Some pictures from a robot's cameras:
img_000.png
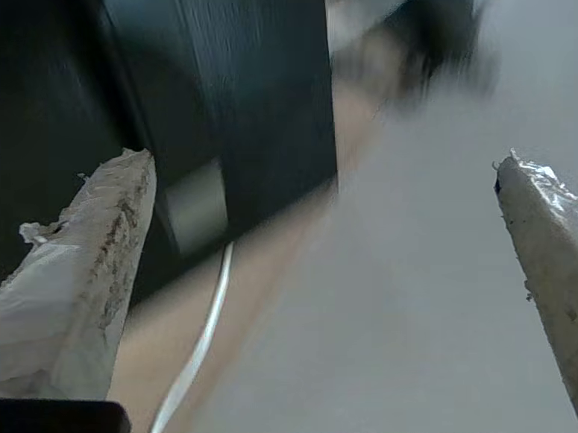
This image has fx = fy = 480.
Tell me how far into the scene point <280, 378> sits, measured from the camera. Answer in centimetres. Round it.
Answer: 50 cm
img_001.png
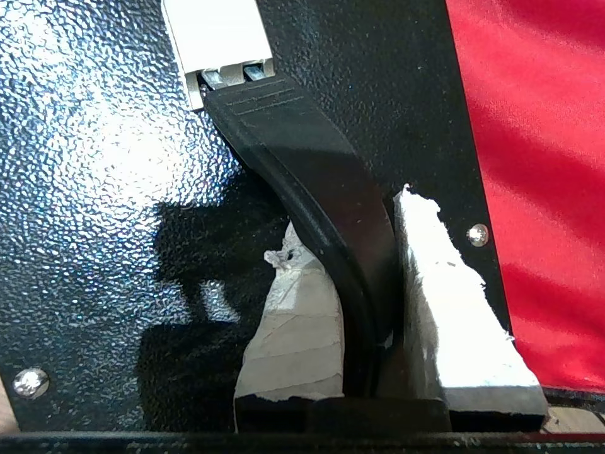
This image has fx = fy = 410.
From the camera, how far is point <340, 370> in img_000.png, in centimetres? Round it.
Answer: 46 cm
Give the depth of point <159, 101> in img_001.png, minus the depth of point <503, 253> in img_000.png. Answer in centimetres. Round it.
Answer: -28 cm
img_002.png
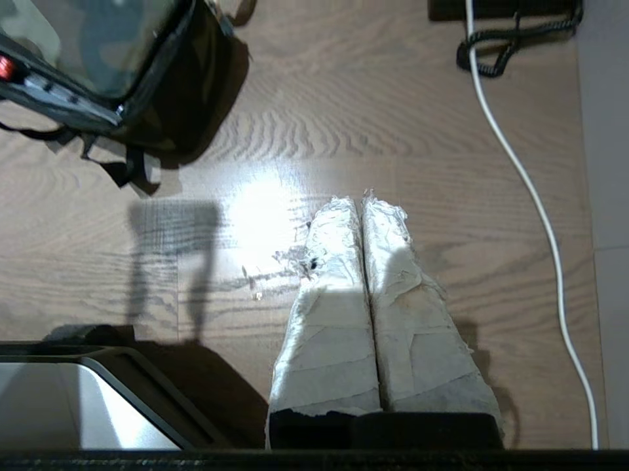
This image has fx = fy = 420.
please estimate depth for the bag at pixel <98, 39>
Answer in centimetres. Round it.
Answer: 48 cm
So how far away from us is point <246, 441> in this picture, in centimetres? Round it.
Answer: 60 cm
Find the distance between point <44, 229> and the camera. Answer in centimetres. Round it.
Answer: 64 cm
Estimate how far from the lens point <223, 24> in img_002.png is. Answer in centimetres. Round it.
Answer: 64 cm
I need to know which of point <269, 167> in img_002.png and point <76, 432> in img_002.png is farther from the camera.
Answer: Point <269, 167> in img_002.png
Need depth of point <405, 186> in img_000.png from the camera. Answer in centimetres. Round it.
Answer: 47 cm
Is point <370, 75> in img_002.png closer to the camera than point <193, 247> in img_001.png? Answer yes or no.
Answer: No
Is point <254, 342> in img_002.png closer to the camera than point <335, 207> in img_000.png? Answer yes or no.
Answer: No
